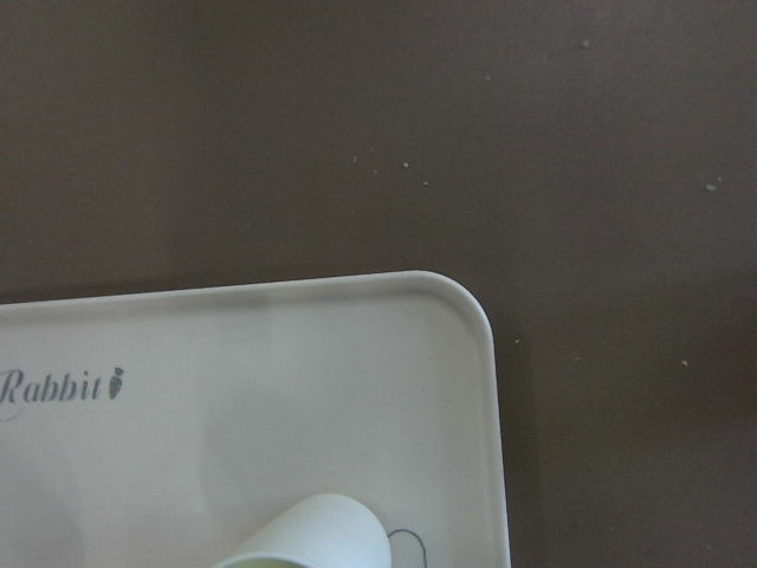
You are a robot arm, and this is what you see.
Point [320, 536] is 45 mm above the table.
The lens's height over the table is 261 mm.
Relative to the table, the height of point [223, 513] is 0 mm.
